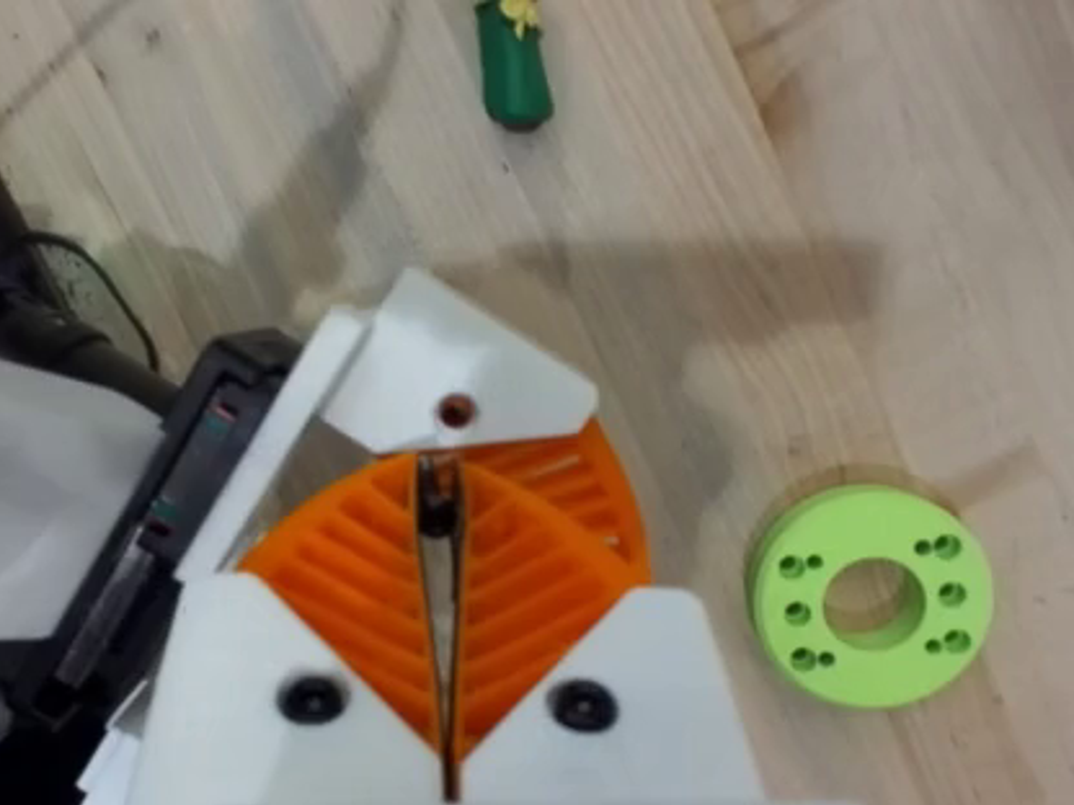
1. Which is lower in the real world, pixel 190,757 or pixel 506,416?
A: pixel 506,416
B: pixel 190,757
A
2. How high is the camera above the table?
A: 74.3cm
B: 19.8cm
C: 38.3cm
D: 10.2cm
C
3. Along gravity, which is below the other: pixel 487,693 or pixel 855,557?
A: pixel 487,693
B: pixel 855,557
B
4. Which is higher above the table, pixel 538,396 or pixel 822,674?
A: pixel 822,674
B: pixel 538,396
B
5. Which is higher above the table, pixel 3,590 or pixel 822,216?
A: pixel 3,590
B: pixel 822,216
A
